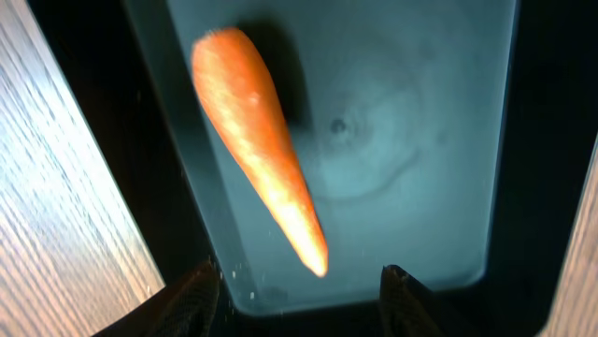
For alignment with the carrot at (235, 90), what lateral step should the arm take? left by 2.4 cm
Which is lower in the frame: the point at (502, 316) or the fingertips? the point at (502, 316)
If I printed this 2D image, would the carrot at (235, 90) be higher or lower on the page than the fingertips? higher
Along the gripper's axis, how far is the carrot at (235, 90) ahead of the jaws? 4.8 cm
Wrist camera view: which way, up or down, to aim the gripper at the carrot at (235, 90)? up
